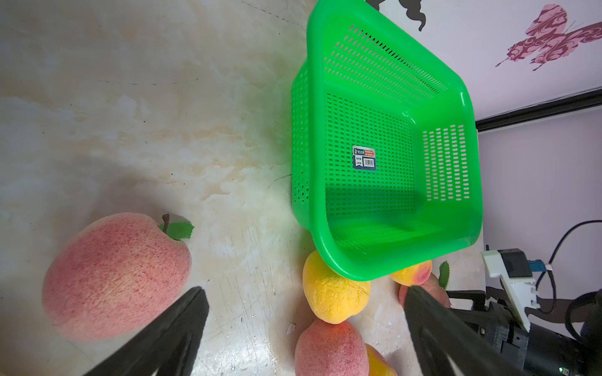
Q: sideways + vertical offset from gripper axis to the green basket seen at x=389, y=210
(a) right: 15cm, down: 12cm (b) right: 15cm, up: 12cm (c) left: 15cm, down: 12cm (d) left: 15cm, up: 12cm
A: a
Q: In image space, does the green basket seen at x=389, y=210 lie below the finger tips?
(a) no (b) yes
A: a
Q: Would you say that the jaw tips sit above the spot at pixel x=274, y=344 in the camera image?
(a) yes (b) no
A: a
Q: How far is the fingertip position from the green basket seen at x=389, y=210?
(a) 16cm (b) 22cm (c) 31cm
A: c
